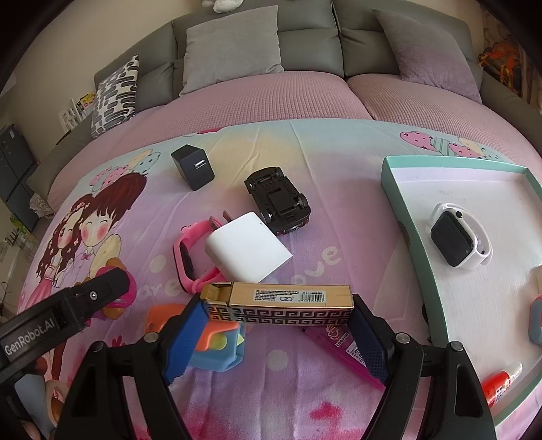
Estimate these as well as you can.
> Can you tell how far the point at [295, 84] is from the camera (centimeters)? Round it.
44 cm.
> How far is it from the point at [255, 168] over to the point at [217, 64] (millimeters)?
654 mm.
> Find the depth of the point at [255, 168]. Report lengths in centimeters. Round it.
22 cm.
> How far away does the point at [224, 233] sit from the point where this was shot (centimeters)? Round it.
13 cm.
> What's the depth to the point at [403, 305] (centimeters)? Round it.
11 cm.
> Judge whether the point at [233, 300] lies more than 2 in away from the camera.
Yes.
